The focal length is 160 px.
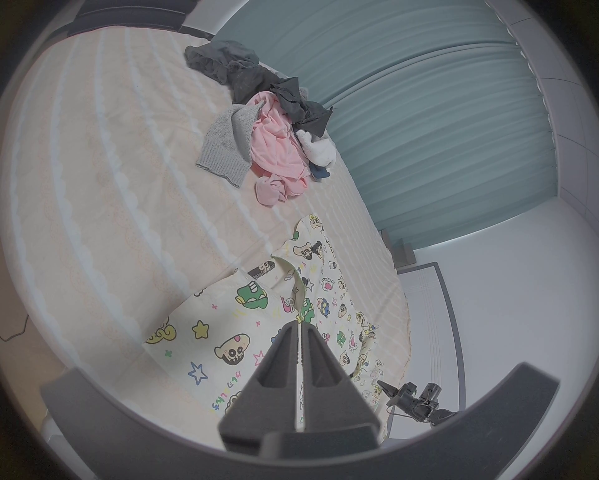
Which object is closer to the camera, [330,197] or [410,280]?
[330,197]

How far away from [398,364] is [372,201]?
4.496ft

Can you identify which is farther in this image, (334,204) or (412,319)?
(412,319)

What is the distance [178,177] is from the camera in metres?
0.190

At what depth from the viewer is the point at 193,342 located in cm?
14.6

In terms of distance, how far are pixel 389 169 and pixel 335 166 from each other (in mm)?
754

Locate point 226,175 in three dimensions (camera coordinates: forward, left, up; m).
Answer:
(0.254, 0.126, 0.112)

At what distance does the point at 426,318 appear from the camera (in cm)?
95.1

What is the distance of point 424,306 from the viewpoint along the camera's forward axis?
1038mm

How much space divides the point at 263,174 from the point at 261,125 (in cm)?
10.0

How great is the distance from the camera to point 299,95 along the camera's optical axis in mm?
296

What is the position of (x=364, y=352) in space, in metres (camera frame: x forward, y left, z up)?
(0.436, -0.211, -0.363)

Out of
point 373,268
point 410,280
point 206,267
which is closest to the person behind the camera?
point 206,267

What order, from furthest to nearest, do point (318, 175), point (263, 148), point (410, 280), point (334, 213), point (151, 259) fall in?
point (410, 280) > point (334, 213) > point (318, 175) > point (263, 148) > point (151, 259)

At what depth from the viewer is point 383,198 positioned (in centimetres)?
144.1

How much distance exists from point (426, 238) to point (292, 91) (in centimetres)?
193.1

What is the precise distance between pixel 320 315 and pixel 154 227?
1.147 ft

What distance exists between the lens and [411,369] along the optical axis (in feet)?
2.357

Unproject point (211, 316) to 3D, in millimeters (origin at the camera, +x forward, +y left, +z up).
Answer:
(177, 111, -97)

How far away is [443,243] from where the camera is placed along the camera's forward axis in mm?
1409

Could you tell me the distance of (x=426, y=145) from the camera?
1.027 metres

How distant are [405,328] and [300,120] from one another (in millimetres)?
1152

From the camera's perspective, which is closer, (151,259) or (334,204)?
(151,259)
